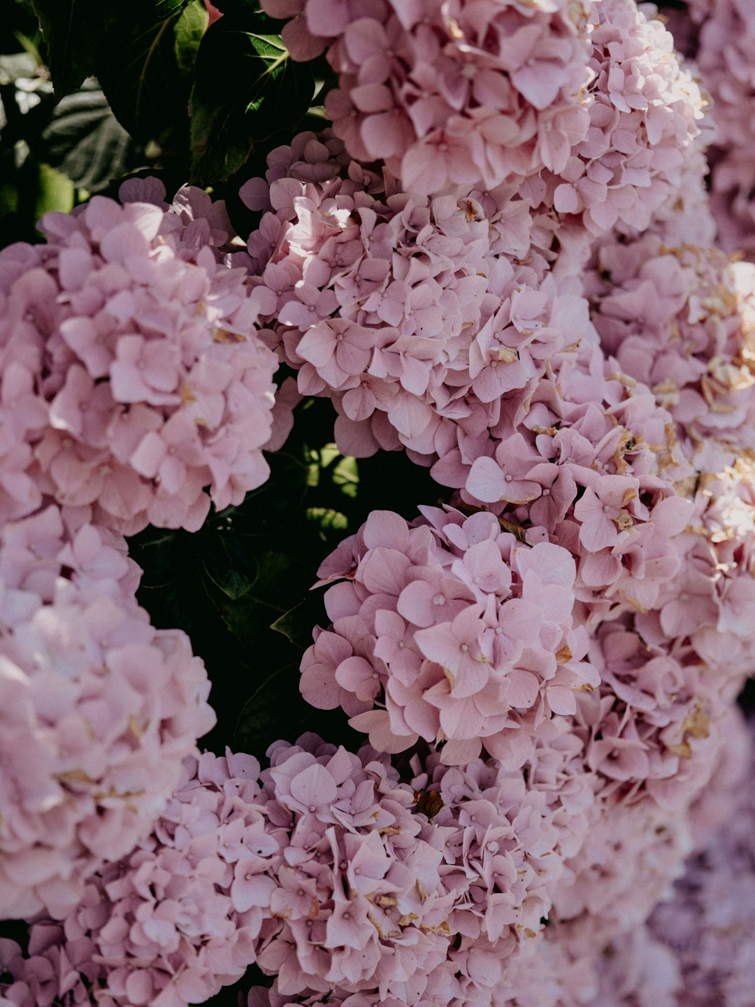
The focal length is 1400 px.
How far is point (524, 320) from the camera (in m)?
0.723
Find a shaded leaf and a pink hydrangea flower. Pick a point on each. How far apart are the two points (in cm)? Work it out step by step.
Shaded leaf: at (244, 98), depth ≈ 71.9 cm
Pink hydrangea flower: at (450, 638), depth ≈ 64.6 cm
Difference across the image ≈ 28.8 cm
Depth difference = 71.9 − 64.6 = 7.3 cm
Total distance = √(difference across the image² + depth difference²) = √(28.8² + 7.3²) = 29.7 cm
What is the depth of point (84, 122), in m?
0.813
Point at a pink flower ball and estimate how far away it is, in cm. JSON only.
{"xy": [407, 297], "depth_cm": 67.8}
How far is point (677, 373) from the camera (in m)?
0.816
